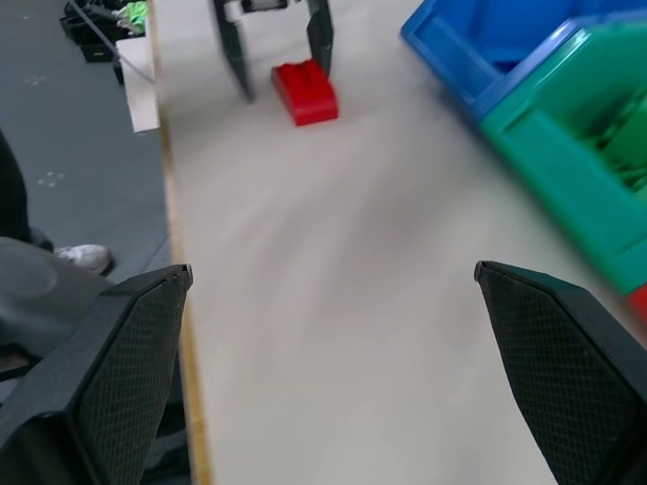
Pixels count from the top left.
1. Distance of the spot at (x=202, y=458) from camera < 7.9 cm?
No.
2. Distance from camera to the spot at (x=583, y=231) minus distance to the spot at (x=572, y=412): what is it? (Unit: centimetres)
12.5 cm.
3. Between the spot at (x=583, y=231) and the spot at (x=157, y=80), how far is it? (Unit: centimetres)
30.2 cm.
4. Please tell me the depth of the spot at (x=334, y=480) as seen from the camera. (Unit: centimetres)
14.9 cm.
5. How far does the camera sit from the spot at (x=157, y=80)? (Unit: centimetres)
31.9 cm.
